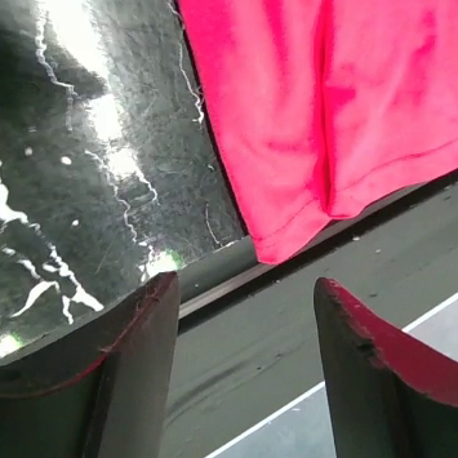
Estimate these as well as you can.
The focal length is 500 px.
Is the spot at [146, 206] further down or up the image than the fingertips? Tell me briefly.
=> The spot at [146, 206] is further up in the image.
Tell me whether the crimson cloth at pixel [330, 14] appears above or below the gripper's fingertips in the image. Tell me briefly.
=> In the image, the crimson cloth at pixel [330, 14] is above the gripper's fingertips.
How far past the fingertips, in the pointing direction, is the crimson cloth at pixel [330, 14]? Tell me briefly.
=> Around 5.3 in to go.
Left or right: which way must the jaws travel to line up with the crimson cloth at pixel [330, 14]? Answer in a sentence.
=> It's right for the crimson cloth at pixel [330, 14].
